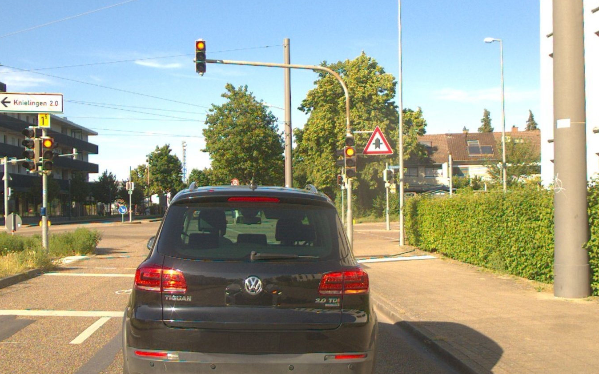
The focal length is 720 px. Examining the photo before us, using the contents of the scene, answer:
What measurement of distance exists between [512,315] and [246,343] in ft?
18.6

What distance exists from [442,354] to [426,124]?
45.0m

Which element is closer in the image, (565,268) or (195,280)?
(195,280)

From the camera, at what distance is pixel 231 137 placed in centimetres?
6599

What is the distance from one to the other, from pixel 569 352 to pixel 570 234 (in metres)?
4.33

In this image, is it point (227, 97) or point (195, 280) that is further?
point (227, 97)

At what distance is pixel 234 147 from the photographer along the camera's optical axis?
6692 centimetres

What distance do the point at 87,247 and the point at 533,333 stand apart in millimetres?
16017

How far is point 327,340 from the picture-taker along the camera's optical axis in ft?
15.2

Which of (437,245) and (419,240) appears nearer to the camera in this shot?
(437,245)

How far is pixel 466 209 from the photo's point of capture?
17.2m

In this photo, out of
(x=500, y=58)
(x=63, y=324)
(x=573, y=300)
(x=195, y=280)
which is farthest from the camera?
(x=500, y=58)

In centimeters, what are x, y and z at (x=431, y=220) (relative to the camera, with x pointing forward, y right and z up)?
(2039, 370, -91)

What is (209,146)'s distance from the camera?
222 ft

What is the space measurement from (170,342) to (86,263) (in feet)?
48.1

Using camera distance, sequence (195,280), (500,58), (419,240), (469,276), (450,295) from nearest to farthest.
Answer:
(195,280)
(450,295)
(469,276)
(419,240)
(500,58)

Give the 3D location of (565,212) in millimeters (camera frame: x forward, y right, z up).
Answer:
(11026, 4000, -374)

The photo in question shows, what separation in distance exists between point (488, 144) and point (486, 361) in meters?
71.2

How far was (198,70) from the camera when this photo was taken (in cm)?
1926

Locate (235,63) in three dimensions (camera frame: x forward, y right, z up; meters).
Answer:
(19.62, -1.76, 3.21)

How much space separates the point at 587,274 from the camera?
428 inches

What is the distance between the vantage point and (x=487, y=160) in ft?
212

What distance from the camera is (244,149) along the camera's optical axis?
67.2 m
